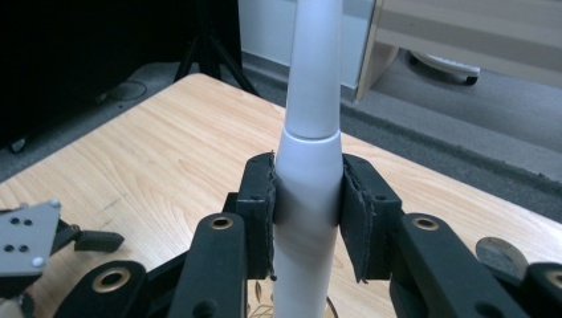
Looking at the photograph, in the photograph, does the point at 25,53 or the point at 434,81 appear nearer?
the point at 25,53

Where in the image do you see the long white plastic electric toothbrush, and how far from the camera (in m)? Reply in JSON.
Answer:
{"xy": [308, 174], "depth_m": 0.085}

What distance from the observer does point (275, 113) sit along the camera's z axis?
47.1 centimetres

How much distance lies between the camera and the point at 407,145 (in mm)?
1276

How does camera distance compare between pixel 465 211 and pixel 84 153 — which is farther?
pixel 84 153

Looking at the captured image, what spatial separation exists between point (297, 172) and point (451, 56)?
1.301m

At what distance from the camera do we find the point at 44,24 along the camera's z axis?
3.502ft

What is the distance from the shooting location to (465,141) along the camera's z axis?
1.267m

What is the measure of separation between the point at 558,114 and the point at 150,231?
1.850 meters

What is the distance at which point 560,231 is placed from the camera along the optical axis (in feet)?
1.061

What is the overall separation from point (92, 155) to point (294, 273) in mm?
410

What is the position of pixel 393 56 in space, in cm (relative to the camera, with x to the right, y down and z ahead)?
(66.0, -60.1, 168.4)

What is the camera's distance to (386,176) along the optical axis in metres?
0.378

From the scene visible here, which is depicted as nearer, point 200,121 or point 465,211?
point 465,211

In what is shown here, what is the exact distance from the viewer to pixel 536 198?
3.535ft

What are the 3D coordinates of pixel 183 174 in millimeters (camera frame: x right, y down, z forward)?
(-129, 21, 384)

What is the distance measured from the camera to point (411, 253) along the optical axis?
63 millimetres

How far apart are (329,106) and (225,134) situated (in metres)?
0.371
